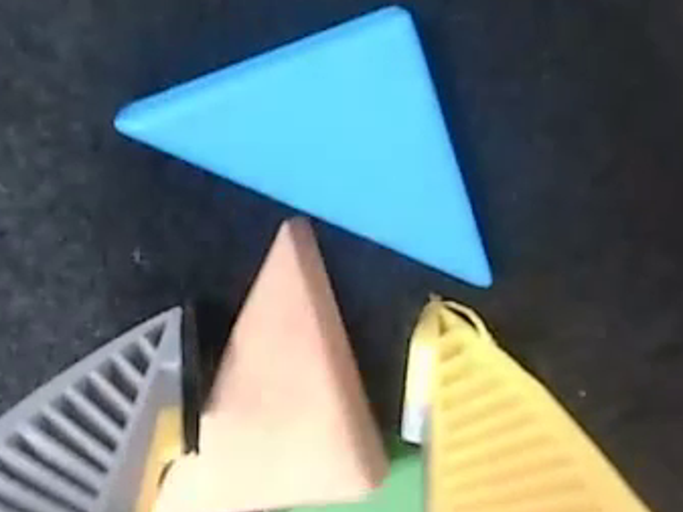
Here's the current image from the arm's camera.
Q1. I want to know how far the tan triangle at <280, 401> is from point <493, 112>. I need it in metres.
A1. around 0.043 meters

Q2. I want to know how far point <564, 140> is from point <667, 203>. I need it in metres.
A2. around 0.015 meters

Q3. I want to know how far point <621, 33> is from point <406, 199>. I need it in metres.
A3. around 0.029 meters

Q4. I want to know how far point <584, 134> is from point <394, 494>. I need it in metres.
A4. around 0.050 meters

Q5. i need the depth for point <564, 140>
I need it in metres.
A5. around 0.106 meters

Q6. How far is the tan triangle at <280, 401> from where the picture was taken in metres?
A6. around 0.115 meters

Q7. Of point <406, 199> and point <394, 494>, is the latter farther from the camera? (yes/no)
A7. yes

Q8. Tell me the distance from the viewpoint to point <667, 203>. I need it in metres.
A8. around 0.111 meters

